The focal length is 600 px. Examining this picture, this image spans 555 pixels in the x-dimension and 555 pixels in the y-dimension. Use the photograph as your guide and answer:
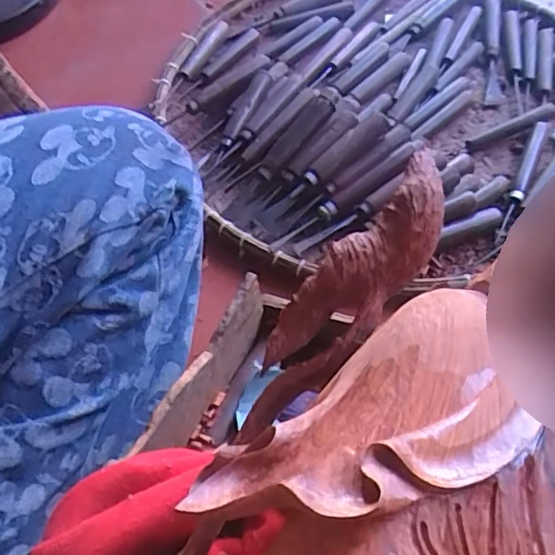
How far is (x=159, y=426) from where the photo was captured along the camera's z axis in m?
0.370

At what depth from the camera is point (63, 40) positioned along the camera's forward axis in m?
0.788

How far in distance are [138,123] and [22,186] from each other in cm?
9.0

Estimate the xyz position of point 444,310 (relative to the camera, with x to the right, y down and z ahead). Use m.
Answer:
(0.056, 0.011, 0.198)

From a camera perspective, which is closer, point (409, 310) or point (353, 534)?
point (353, 534)

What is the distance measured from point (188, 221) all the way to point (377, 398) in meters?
0.271

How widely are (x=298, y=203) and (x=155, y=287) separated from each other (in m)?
0.221

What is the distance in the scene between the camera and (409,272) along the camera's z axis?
0.237 metres

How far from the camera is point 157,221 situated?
1.308 feet

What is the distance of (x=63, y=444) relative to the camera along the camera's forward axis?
0.399 meters

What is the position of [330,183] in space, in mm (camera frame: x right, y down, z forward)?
(51, -90, 577)

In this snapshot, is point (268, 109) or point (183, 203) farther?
point (268, 109)

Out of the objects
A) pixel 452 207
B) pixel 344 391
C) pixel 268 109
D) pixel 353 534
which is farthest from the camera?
pixel 268 109

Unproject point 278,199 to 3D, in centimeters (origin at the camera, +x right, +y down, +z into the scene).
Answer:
(0.1, -7.5, 58.4)

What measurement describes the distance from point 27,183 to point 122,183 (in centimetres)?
5.6

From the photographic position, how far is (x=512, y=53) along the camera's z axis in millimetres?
699

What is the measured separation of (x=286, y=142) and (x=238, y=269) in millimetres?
147

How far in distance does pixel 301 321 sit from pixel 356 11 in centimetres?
61.9

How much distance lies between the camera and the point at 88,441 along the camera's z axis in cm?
42.1

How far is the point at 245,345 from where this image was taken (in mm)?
456

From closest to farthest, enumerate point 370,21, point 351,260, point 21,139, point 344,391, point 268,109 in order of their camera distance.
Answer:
point 344,391
point 351,260
point 21,139
point 268,109
point 370,21

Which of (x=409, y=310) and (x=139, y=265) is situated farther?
(x=139, y=265)

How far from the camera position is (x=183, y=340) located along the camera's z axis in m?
0.472
